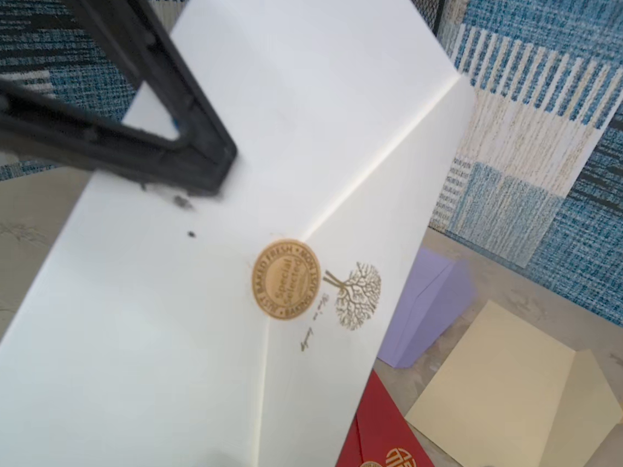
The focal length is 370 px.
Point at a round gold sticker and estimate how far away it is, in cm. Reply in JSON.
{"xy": [286, 288], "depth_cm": 13.1}
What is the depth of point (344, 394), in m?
0.146
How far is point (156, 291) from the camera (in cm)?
10.4
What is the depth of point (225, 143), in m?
0.106
